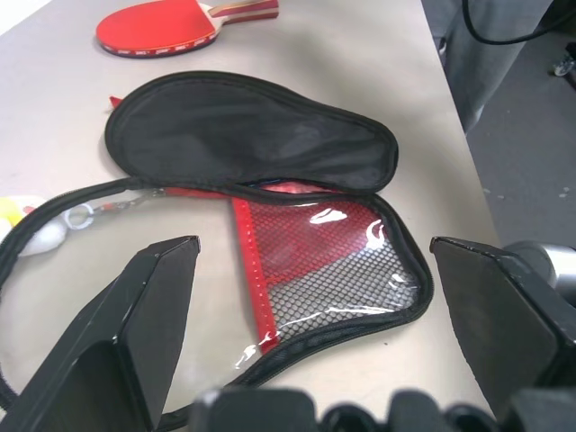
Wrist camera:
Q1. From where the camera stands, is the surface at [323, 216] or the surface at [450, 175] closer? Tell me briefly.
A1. The surface at [323, 216], by the look of it.

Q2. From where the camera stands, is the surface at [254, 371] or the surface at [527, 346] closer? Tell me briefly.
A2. The surface at [527, 346], by the look of it.

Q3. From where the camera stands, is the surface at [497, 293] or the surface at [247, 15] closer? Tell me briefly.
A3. The surface at [497, 293], by the look of it.

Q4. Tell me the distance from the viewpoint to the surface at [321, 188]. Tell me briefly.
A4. 0.272 m, roughly.

